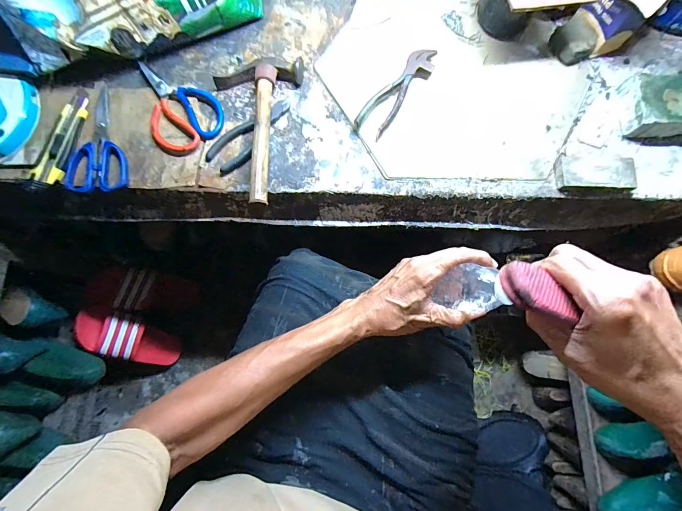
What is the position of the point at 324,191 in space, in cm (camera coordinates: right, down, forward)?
(-2.5, -9.6, 48.0)

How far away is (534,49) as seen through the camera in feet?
1.86

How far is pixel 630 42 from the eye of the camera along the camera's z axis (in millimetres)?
540

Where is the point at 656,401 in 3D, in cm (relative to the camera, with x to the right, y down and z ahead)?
(21.5, 9.9, 21.8)

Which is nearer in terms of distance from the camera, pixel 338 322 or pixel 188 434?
pixel 188 434

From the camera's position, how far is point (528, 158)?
0.49 m

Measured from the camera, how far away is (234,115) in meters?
0.51

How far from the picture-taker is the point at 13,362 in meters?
0.65

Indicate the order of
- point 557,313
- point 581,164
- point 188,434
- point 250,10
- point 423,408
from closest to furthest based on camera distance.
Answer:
point 557,313 → point 188,434 → point 423,408 → point 581,164 → point 250,10

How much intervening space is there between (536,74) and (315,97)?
37.1 cm

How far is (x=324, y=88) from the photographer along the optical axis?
52.4 centimetres

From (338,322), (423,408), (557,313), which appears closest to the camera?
(557,313)

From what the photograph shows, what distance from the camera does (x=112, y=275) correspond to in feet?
2.48

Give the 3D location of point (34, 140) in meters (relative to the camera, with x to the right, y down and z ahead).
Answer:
(-0.447, -0.168, 0.467)

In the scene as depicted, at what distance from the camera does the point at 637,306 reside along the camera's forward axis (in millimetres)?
217

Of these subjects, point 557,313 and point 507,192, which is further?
point 507,192

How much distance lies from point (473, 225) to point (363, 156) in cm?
21.2

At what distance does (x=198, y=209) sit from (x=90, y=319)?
0.52 metres

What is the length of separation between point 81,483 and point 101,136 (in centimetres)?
45.1

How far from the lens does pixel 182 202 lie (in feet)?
1.63

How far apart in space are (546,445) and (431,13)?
42.47 inches

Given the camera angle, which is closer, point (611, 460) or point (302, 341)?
point (302, 341)

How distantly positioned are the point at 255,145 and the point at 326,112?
13.5 centimetres
